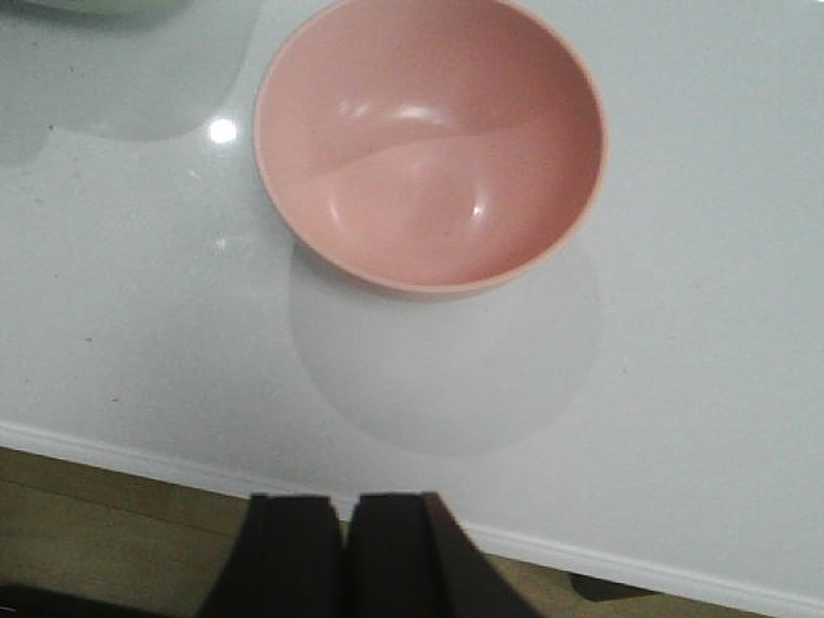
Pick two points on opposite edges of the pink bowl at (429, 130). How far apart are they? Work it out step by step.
True size ≈ 13.4 cm
Edges: (257, 146), (605, 146)
Apparent size = 605 - 257 = 348 px
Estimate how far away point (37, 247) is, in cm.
33.5
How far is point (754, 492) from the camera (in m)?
0.309
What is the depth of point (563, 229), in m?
0.281
